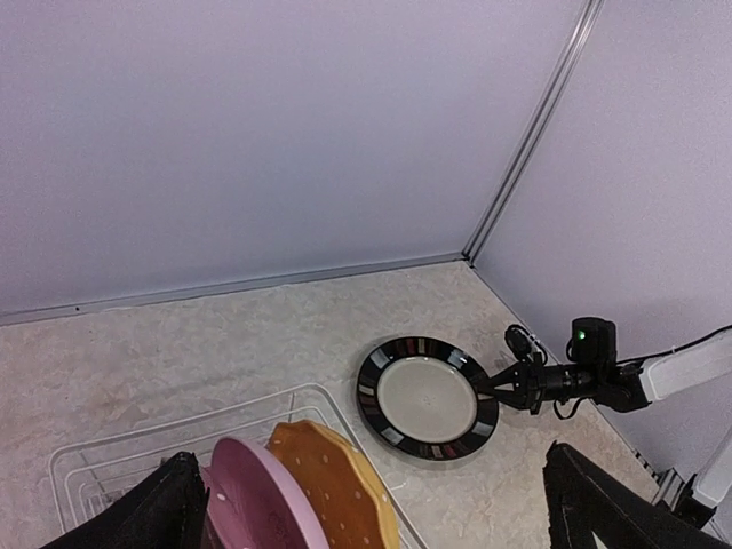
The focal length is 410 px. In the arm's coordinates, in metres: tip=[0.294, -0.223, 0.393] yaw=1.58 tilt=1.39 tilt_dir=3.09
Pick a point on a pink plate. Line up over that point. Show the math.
Pink plate: pixel (257, 480)
Going straight down, the gripper lands: below the image
Offset right in the image ≈ -0.019 m
Offset up in the image ≈ 0.084 m
Image right, in the arm's axes = (cos(yaw), sin(yaw)) = (cos(1.58), sin(1.58)) = (-0.009, 1.000)
Image up, in the arm's axes = (-sin(yaw), cos(yaw)) = (-1.000, -0.009)
Move = offset right × image right + offset up × image up = -0.019 × (-0.009, 1.000) + 0.084 × (-1.000, -0.009) = (-0.084, -0.020) m
New position = tip + move = (0.294, -0.223) + (-0.084, -0.020) = (0.210, -0.243) m
Distance to move = √((-0.084)² + (-0.020)²) = 0.086 m
Lined up already (within 0.02 m)? 0.086 ≥ 0.02, so no
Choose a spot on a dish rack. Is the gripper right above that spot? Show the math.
Dish rack: pixel (93, 474)
Going straight down, the gripper lands: below the image
Offset right in the image ≈ -0.208 m
Offset up in the image ≈ 0.100 m
Image right, in the arm's axes = (cos(yaw), sin(yaw)) = (cos(1.58), sin(1.58)) = (-0.009, 1.000)
Image up, in the arm's axes = (-sin(yaw), cos(yaw)) = (-1.000, -0.009)
Move = offset right × image right + offset up × image up = -0.208 × (-0.009, 1.000) + 0.100 × (-1.000, -0.009) = (-0.098, -0.209) m
New position = tip + move = (0.294, -0.223) + (-0.098, -0.209) = (0.196, -0.432) m
Distance to move = √((-0.098)² + (-0.209)²) = 0.231 m
Lined up (within 0.02 m)? 0.231 ≥ 0.02, so no
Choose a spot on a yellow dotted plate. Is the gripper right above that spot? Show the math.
Yellow dotted plate: pixel (341, 485)
Going straight down, the gripper lands: below the image
Offset right in the image ≈ 0.050 m
Offset up in the image ≈ 0.094 m
Image right, in the arm's axes = (cos(yaw), sin(yaw)) = (cos(1.58), sin(1.58)) = (-0.009, 1.000)
Image up, in the arm's axes = (-sin(yaw), cos(yaw)) = (-1.000, -0.009)
Move = offset right × image right + offset up × image up = 0.050 × (-0.009, 1.000) + 0.094 × (-1.000, -0.009) = (-0.094, 0.049) m
New position = tip + move = (0.294, -0.223) + (-0.094, 0.049) = (0.200, -0.174) m
Distance to move = √((-0.094)² + 0.049²) = 0.106 m
Lined up (within 0.02 m)? 0.106 ≥ 0.02, so no
